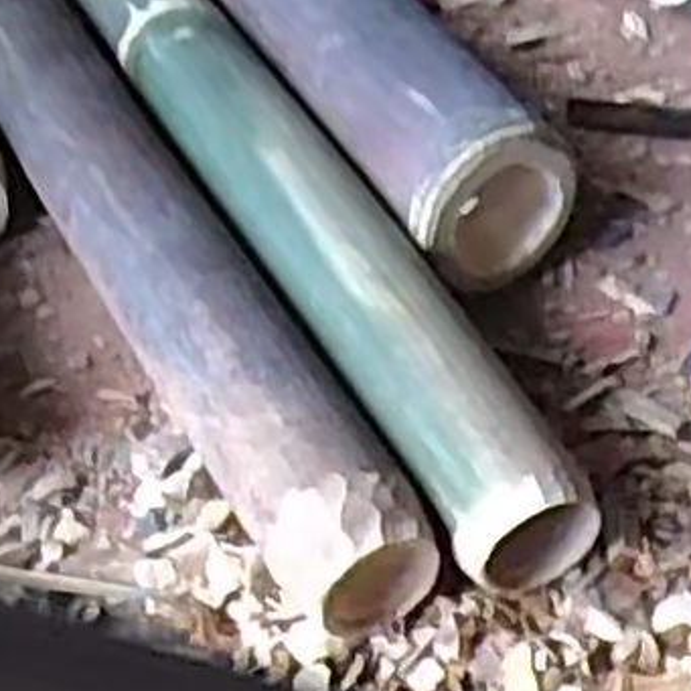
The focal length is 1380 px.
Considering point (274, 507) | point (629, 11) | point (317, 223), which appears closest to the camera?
point (274, 507)

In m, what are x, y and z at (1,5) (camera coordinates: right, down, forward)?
(-0.167, -0.164, 0.739)

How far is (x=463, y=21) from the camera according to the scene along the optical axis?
2.579 ft

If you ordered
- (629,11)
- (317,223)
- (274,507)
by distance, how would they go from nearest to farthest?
1. (274,507)
2. (317,223)
3. (629,11)

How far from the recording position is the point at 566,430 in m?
0.585

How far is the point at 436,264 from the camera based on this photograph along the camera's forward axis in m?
0.616

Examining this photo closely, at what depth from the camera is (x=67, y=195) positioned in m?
0.649

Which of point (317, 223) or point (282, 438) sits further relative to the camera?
point (317, 223)

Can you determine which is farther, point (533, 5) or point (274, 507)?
point (533, 5)

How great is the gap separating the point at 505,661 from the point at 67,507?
0.200 m

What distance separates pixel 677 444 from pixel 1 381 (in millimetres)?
300

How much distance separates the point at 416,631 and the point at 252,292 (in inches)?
6.23

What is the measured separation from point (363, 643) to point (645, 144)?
0.320 m

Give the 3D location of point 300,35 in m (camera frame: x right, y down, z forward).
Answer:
(-0.019, -0.145, 0.691)

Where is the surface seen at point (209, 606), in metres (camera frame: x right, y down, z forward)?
(-0.053, 0.103, 0.547)

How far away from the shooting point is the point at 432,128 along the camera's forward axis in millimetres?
609

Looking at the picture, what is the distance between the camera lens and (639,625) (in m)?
0.525

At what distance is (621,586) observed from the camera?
531mm

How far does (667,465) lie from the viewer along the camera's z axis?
57.0 centimetres

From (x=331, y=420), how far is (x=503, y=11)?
0.347 m

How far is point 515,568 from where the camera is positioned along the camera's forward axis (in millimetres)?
515

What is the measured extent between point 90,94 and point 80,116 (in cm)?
1.7
